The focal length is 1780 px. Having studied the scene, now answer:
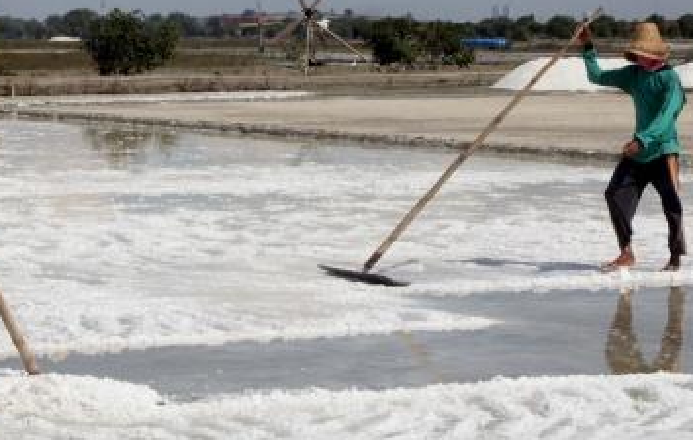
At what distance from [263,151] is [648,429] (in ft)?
48.0

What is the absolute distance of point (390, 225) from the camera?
12.4m

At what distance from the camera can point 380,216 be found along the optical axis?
13067 mm

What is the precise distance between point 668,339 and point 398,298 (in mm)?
1608

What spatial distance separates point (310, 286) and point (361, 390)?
8.89 ft

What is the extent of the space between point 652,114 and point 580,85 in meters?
31.5

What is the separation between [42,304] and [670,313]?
10.00ft

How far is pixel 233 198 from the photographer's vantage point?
14.3 metres

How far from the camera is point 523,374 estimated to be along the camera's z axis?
23.2ft

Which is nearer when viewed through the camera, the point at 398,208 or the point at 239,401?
the point at 239,401

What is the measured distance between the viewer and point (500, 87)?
4354cm

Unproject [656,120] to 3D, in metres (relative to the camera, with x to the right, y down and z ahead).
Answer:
(1.71, -0.55, 9.87)

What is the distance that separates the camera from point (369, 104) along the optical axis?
33.7 metres

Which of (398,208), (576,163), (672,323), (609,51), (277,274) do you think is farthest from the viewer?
(609,51)

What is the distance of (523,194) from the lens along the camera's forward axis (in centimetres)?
1462

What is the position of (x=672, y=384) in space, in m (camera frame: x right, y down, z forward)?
(1.24, 0.63, 6.84)

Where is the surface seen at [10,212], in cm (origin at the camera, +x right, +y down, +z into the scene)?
(-250, -6, 1322)

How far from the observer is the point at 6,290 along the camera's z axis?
9172 mm

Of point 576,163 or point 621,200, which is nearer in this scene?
point 621,200

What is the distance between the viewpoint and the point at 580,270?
10.0 m

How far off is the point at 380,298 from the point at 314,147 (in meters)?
12.2

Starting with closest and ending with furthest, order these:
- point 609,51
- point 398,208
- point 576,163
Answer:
point 398,208, point 576,163, point 609,51

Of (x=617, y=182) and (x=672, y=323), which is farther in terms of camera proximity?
(x=617, y=182)
